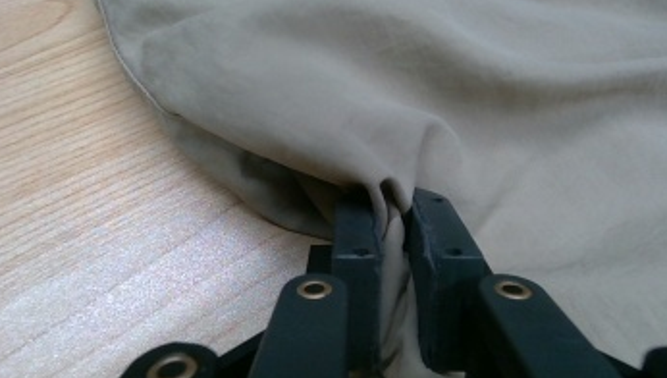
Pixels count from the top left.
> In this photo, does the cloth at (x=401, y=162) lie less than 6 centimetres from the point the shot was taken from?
no
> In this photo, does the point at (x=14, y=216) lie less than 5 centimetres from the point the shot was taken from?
no
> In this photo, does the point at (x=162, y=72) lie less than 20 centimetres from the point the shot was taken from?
yes
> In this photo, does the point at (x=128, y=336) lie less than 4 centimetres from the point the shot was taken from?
no
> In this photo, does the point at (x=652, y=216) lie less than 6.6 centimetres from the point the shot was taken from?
no
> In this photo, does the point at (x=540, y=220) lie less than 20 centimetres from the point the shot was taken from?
yes
